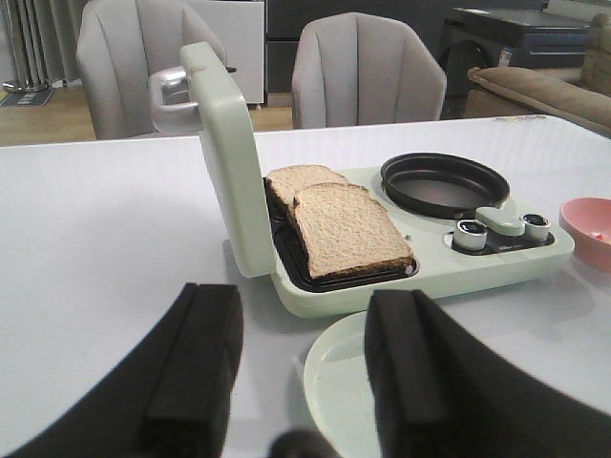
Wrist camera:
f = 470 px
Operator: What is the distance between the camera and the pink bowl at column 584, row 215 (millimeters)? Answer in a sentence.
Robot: From the viewpoint of this photo, the pink bowl at column 584, row 215 is 629mm away.
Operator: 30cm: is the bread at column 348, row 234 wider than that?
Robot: No
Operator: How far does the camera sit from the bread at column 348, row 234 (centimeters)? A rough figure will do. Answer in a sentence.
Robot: The camera sees the bread at column 348, row 234 at a depth of 49cm.
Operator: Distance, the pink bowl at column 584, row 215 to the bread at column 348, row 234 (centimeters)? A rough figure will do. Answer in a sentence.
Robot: distance from the pink bowl at column 584, row 215 to the bread at column 348, row 234 is roughly 35cm
